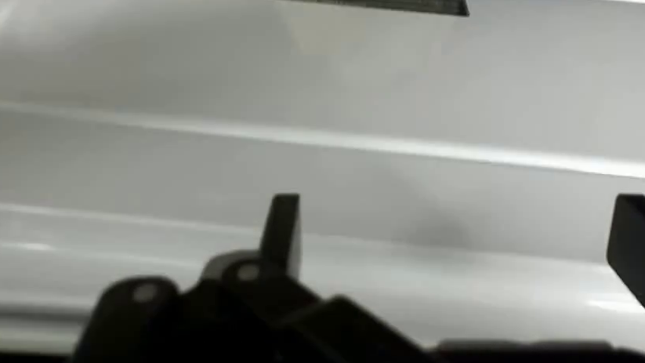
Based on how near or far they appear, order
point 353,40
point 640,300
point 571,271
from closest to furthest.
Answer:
point 640,300 < point 571,271 < point 353,40

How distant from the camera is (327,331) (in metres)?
0.09

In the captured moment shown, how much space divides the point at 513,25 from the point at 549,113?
13.2 cm

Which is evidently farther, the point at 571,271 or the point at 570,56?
the point at 570,56

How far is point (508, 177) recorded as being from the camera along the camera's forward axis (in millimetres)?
254

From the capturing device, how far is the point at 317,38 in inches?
14.38

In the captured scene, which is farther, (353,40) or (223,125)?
(353,40)

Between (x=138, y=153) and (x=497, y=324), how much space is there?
16.0cm

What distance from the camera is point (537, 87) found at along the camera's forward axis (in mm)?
330

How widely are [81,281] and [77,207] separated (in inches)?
1.08

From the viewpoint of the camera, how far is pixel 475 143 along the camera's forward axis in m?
0.28

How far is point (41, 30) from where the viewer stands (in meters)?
0.35

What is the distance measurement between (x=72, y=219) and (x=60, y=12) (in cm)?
21.0

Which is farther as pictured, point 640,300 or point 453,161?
point 453,161

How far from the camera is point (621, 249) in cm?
15.1

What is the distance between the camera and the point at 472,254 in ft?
0.69

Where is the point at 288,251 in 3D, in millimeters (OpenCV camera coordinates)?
(-7, 15, 130)

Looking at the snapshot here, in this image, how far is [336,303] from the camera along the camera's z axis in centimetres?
9.9

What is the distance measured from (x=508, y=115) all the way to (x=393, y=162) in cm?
8.3

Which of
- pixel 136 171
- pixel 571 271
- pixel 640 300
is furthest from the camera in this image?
pixel 136 171

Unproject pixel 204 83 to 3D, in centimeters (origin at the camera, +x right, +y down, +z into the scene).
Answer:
(-6.2, -5.2, 30.4)

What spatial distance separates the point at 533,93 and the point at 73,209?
0.807ft

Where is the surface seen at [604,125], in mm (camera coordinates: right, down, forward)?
(150, -30, 298)
